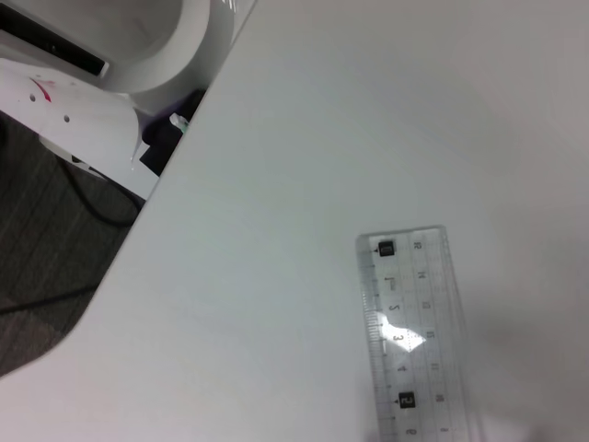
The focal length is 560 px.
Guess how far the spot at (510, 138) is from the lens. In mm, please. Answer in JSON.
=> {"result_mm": 186}
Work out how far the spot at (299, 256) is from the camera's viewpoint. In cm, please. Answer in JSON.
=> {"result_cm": 19.7}
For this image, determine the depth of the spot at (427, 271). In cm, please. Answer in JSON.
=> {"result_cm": 18.9}
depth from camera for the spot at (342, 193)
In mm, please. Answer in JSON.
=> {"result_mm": 194}
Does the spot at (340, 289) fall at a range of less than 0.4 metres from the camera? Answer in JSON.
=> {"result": true}
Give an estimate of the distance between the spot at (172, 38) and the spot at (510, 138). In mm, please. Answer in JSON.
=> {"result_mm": 540}
